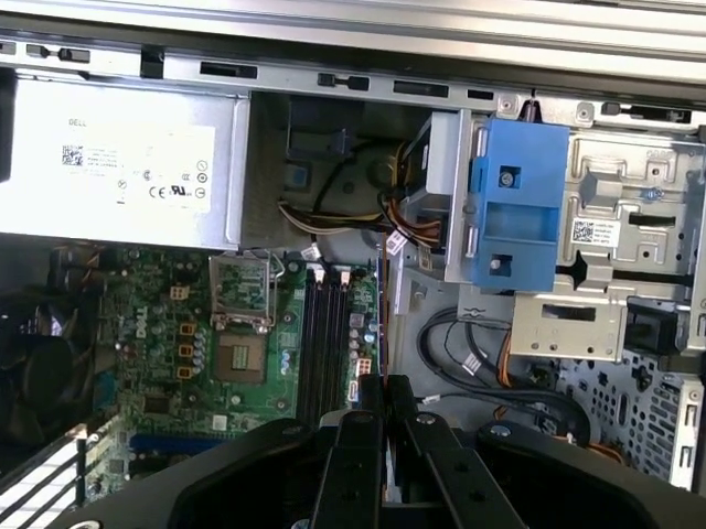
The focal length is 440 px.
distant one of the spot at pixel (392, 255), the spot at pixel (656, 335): the spot at pixel (392, 255)
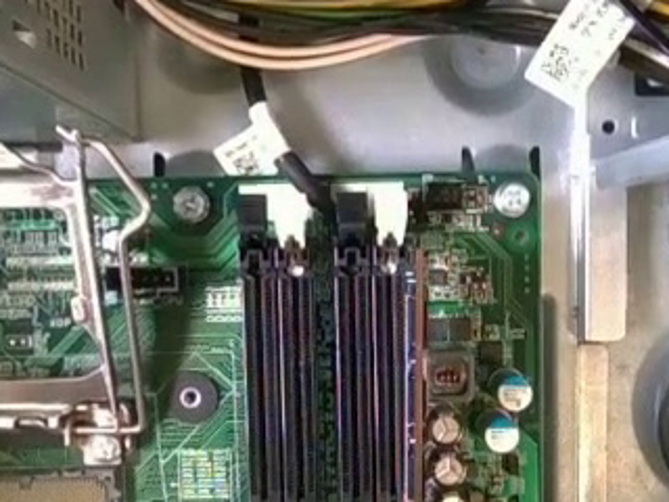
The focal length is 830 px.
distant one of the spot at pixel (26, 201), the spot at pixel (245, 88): the spot at pixel (245, 88)
